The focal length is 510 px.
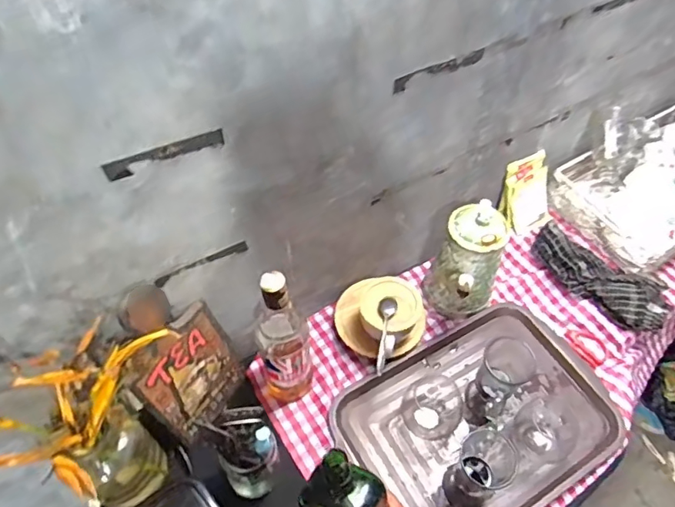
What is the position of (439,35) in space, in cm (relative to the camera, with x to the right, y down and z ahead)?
(12.2, -25.8, 61.3)

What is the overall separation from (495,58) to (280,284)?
0.429 metres

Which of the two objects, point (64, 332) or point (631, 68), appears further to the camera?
point (631, 68)

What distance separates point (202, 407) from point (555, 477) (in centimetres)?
55.1

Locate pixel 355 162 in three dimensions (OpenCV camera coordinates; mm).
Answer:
(26, -120, 690)

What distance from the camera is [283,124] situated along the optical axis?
0.582m

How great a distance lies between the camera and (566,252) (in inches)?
36.08

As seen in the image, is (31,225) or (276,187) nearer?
(31,225)

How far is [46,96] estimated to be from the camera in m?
0.433

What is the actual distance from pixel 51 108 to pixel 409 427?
61.3 centimetres

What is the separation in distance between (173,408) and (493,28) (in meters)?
0.667

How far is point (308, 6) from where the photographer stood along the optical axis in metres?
0.497

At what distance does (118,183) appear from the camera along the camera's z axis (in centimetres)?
52.3

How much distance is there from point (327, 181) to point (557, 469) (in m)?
0.557

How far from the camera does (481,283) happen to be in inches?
33.28

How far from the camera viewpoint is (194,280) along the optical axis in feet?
2.264

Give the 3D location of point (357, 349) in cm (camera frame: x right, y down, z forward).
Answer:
(3.5, 16.4, 84.9)

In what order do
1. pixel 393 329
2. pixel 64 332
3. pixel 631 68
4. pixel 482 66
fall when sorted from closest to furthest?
pixel 64 332 < pixel 482 66 < pixel 393 329 < pixel 631 68

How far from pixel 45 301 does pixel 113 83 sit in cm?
26.4

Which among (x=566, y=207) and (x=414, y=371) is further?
(x=566, y=207)

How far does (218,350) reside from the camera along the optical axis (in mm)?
764

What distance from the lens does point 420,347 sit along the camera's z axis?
0.886 m

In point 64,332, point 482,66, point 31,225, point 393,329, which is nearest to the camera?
point 31,225
